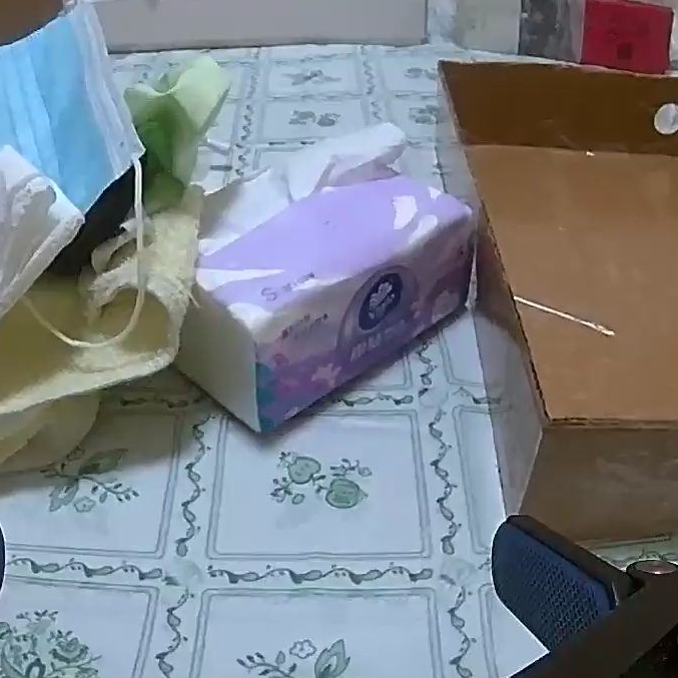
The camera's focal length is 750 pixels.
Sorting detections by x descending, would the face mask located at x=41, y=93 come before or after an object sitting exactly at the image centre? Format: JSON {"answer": "after"}
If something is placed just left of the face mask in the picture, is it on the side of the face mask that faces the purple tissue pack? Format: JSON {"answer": "no"}
